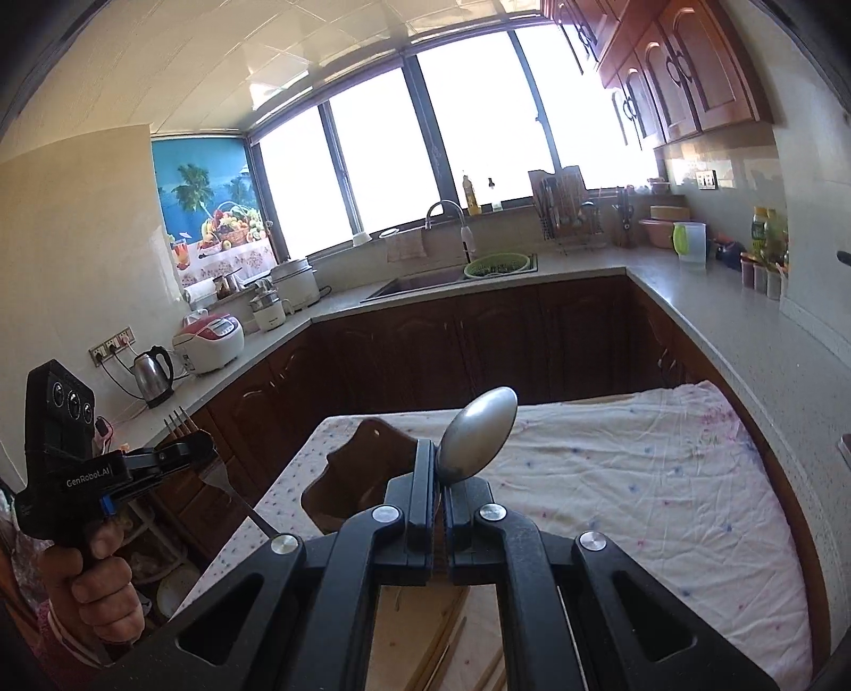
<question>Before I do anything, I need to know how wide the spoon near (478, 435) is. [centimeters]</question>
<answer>1.9 centimeters</answer>
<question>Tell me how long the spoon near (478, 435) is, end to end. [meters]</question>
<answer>0.040 meters</answer>
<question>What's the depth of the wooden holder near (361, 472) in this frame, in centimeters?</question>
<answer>31.5 centimeters</answer>
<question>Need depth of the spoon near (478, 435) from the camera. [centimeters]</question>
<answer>10.3 centimeters</answer>
